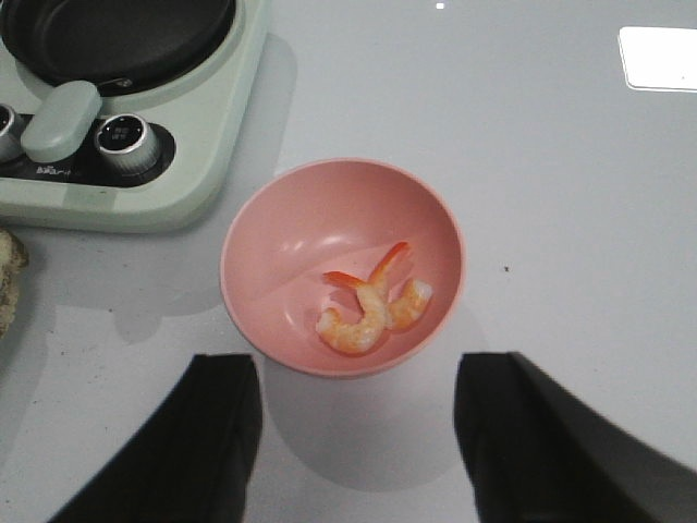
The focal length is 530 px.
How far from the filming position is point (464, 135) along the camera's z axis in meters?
0.409

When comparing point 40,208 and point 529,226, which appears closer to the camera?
point 40,208

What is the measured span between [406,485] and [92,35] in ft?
1.219

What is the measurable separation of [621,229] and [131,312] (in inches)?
12.93

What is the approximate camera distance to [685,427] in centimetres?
30.0

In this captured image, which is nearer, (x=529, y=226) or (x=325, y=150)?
(x=529, y=226)

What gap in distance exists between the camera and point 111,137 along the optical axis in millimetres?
317

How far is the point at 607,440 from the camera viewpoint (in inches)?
3.15

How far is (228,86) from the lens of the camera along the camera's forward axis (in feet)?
1.180

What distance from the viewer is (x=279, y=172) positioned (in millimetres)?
400

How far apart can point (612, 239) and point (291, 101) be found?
0.258 m

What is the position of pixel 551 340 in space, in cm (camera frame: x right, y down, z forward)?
(12.5, 5.5, 32.7)

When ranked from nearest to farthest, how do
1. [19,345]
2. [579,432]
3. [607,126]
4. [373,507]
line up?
[579,432], [373,507], [19,345], [607,126]

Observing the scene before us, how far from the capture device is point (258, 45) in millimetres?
402

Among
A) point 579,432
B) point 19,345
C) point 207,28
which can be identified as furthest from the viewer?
point 207,28

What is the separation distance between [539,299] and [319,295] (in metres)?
0.139

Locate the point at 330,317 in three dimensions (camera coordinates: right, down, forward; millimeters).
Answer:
(-9, 42, 325)

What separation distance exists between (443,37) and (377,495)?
0.363 m

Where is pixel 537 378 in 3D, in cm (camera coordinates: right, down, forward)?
(3.5, 2.4, 9.8)

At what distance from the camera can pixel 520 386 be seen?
0.326 ft

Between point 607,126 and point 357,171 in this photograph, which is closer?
point 357,171

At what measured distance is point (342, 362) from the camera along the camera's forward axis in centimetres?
31.0

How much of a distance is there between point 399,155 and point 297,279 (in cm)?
12.9
